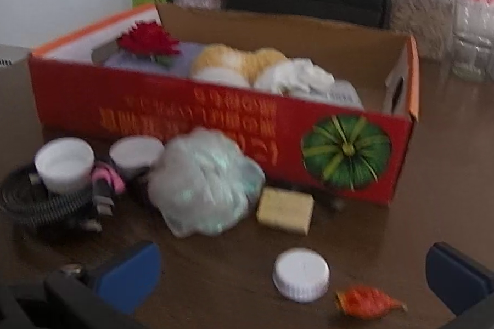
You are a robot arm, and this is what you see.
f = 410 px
Question: Toward the small orange scrap in the image: is the red cardboard box at pixel (x=343, y=151) moved up or down?
Answer: Down

Question: Work out the camera-relative left/right, up/down and forward/back move that takes the small white cap at pixel (x=300, y=278) to the spot where the red cardboard box at pixel (x=343, y=151) is.
Answer: 2.9 cm to the right / 6.8 cm up / 5.9 cm forward

Question: Is the small white cap at pixel (x=300, y=278) wider than 2 cm across? Reply YES or NO.
Answer: YES

Question: State which way the small orange scrap must move sideways for it to be horizontally centred in the photo.
Answer: Left

